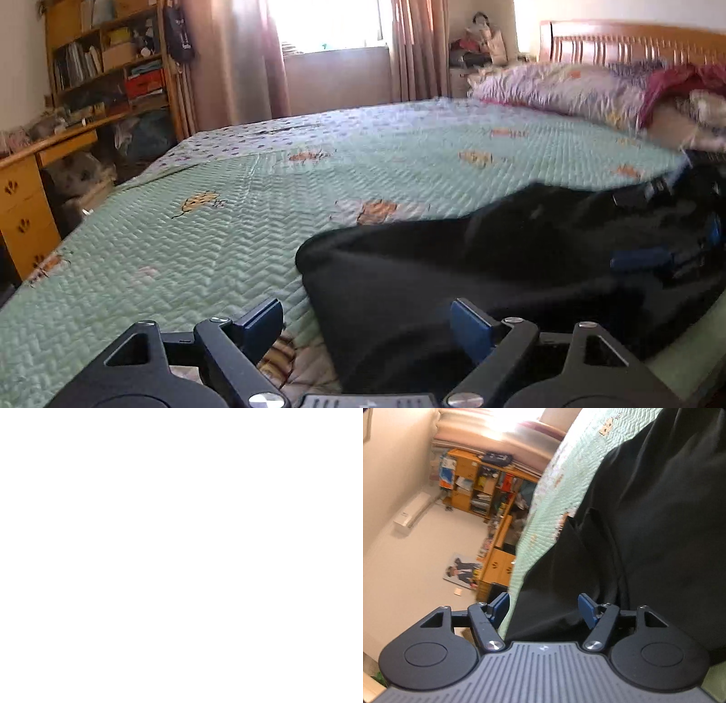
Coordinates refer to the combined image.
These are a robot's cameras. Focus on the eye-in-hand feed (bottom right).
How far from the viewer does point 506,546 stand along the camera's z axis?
79.91 inches

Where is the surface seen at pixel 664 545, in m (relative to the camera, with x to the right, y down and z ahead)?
(0.115, -0.010, 0.134)

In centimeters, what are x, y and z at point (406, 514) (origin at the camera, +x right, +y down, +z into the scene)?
(-211.4, -62.6, 190.6)

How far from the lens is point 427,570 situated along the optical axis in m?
1.81

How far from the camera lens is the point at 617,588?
17.5cm

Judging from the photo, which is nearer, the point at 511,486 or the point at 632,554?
the point at 632,554

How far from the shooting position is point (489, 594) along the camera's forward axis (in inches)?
59.70

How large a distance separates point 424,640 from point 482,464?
2.57 m

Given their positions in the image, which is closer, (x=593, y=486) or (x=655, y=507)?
(x=655, y=507)

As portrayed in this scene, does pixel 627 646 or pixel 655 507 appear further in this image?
pixel 655 507

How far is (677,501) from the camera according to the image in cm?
12.4

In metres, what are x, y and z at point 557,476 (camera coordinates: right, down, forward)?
(0.069, -0.418, 0.839)

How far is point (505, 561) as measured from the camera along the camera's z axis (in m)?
1.77

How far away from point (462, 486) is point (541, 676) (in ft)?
9.31

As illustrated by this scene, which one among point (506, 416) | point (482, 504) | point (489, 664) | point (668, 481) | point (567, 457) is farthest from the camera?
point (482, 504)

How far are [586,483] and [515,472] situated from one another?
81.47 inches

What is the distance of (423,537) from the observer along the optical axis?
6.638 feet

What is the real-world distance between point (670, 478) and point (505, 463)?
2.39 m

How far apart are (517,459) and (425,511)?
1724 mm

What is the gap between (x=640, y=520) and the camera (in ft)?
0.57

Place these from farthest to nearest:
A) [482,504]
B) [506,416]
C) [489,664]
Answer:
1. [482,504]
2. [506,416]
3. [489,664]

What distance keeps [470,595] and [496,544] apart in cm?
72.3

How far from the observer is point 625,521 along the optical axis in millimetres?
196
